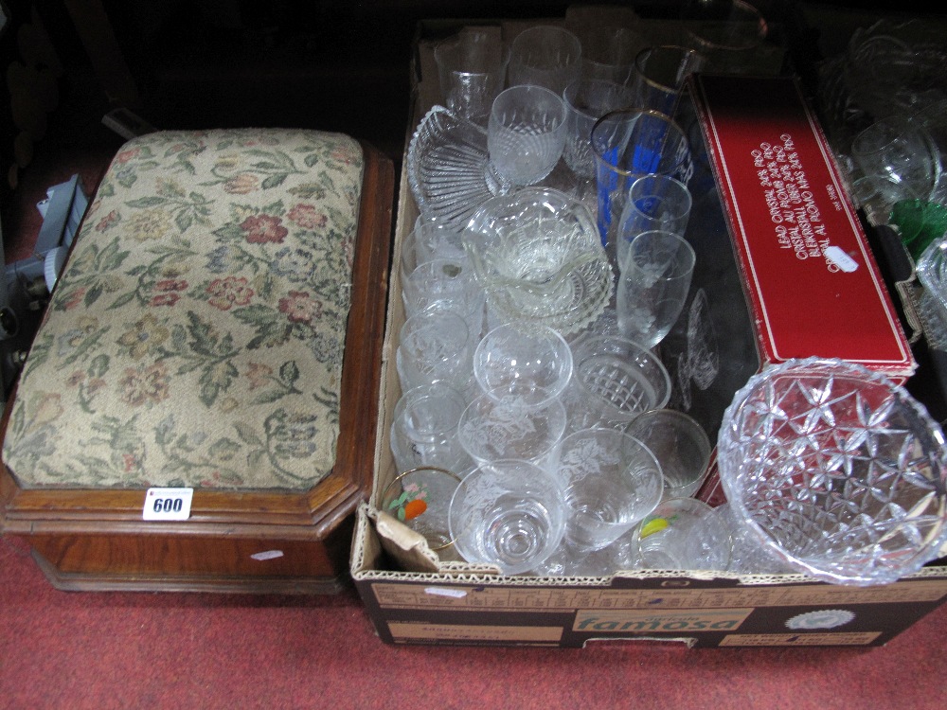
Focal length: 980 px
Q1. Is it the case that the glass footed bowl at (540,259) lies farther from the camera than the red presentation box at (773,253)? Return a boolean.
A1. true

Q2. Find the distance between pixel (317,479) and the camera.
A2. 65.5 centimeters

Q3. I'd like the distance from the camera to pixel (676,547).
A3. 68.3 centimeters

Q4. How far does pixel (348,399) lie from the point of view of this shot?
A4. 68.4 centimeters

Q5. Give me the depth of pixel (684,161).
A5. 74.0 centimeters

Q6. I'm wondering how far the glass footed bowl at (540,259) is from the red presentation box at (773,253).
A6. 18.0 centimeters

